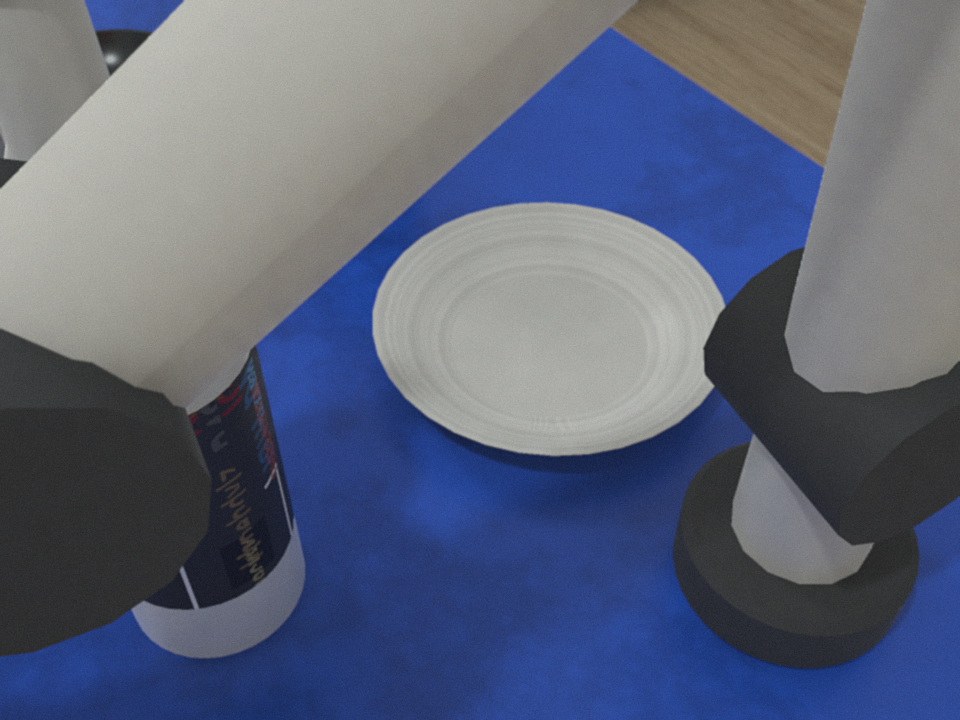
the plate at <548, 328> depth value: 57.0 cm
the spot at pixel <448, 87> depth value: 18.7 cm
the spot at pixel <557, 170> depth value: 67.3 cm
the spot at pixel <644, 21> depth value: 252.3 cm
